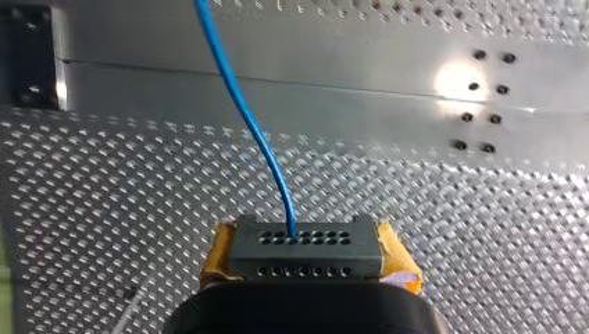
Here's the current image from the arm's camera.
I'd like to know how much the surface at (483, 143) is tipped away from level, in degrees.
0
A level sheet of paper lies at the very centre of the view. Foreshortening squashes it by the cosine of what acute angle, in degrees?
16
